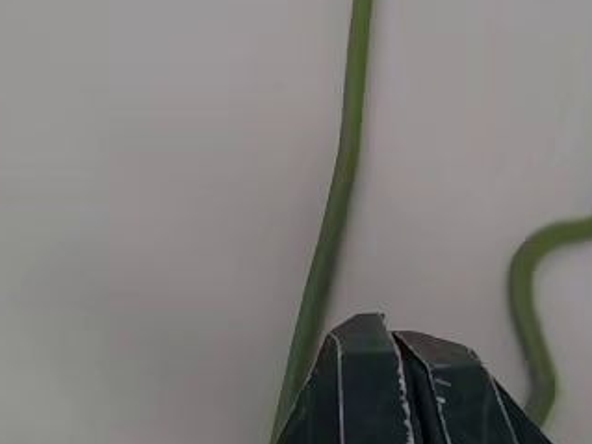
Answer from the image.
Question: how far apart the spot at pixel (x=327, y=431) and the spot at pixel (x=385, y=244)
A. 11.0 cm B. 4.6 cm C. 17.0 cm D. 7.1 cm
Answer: D.

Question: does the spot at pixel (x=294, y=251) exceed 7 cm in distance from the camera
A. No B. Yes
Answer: B.

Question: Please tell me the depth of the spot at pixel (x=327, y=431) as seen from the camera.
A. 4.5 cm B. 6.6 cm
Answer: B.

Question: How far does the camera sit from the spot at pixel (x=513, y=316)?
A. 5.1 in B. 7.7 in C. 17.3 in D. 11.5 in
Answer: A.

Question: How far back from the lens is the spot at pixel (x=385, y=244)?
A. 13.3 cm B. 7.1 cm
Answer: A.

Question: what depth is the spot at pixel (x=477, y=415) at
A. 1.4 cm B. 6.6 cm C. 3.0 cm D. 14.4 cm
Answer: B.

